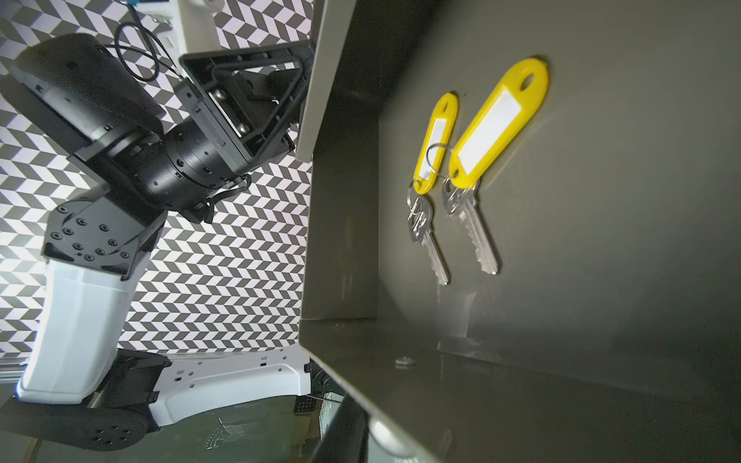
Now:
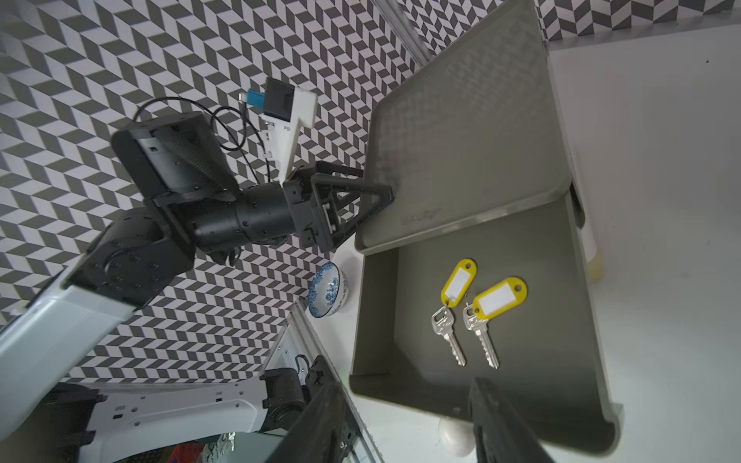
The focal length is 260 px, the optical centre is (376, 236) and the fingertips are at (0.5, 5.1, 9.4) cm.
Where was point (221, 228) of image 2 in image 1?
[161, 176]
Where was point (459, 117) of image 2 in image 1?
out of view
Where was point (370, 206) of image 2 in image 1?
[292, 84]
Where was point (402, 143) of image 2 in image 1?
out of view
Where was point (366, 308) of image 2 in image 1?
[313, 230]
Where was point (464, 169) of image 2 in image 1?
out of view
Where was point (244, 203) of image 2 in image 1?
[172, 139]
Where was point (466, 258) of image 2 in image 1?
[443, 96]
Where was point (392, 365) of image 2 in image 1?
[378, 307]
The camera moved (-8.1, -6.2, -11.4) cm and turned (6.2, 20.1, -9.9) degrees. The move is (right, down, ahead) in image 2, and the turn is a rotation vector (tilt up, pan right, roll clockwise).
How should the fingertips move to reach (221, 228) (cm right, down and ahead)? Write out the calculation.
Match in image 1: (161, 176)
Lens distortion: small
Corrected for the turn = (161, 176) rotated by (-6.2, -20.1, 9.9) degrees = (-31, 121)
Parallax in x = -31 - 221 = -252 px
Pixels from centre = -31 - 376 = -407 px
Depth = (focal length · move right - pixels from centre · move ahead) / parallax = (260 · (-8.1) - (-407) · (-11.4)) / (-252) = (-2106 - 4639.8) / (-252) = -6745.8 / (-252) = 26.8 cm
Right of the camera ≈ -16.1 cm
Down from the camera ≈ -0.7 cm
Offset = (right, down, depth) - fingertips = (-16.1, -0.7, 26.8) - (0.5, 5.1, 9.4) = (-16.6, -5.8, 17.4) cm
Between the fingers? no
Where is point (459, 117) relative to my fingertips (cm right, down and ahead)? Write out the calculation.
Match in image 1: out of view, so can't triangulate
Estimated depth ≈ 23.2 cm
Right of the camera ≈ 7.4 cm
Down from the camera ≈ -9.9 cm
Offset = (right, down, depth) - fingertips = (7.4, -9.9, 23.2) - (0.5, 5.1, 9.4) = (6.9, -15.0, 13.8) cm
Between the fingers? no
